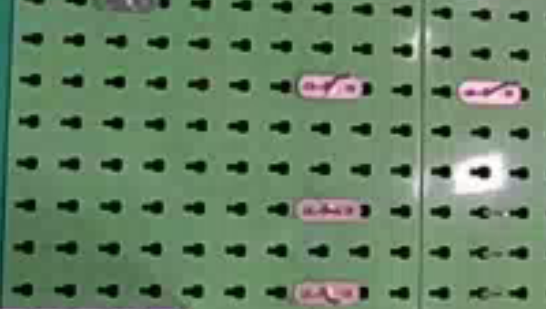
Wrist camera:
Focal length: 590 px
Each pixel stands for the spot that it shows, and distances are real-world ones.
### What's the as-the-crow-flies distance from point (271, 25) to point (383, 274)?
roughly 12.8 inches

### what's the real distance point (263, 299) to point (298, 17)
roughly 13.3 inches

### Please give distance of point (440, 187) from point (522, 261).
roughly 5.3 inches

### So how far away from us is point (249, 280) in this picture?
roughly 27.3 inches

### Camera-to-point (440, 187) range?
roughly 27.4 inches

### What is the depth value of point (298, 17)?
roughly 28.2 inches

